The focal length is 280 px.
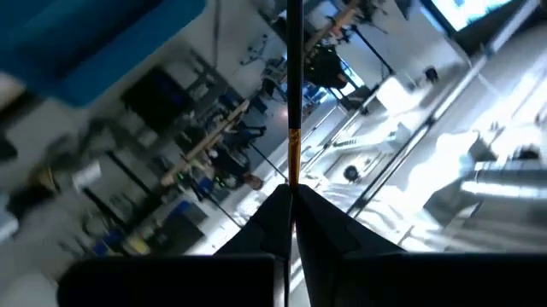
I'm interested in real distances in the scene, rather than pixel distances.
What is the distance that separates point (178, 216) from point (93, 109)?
1472 millimetres

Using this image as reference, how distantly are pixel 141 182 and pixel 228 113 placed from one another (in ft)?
4.023

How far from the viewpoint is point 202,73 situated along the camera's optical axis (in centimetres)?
307.5

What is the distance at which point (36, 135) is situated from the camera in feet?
6.682

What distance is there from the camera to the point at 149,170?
306.0 cm

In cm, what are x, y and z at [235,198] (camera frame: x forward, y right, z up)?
(350.0, -45.3, -57.6)

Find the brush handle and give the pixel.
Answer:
(293,94)

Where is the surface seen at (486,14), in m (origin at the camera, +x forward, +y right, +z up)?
(3.655, 2.844, 1.818)

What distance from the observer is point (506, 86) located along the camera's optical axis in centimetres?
321.0

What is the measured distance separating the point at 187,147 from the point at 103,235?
4.450 feet

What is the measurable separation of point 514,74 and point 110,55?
4.277m

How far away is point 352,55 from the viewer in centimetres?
367.2

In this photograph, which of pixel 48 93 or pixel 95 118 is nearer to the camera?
pixel 48 93

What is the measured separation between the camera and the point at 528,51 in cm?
336.4

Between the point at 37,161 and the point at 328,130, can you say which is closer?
the point at 37,161

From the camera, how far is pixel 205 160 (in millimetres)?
3173

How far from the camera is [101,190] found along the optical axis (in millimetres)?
3047

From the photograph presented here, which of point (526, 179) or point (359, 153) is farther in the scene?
point (359, 153)
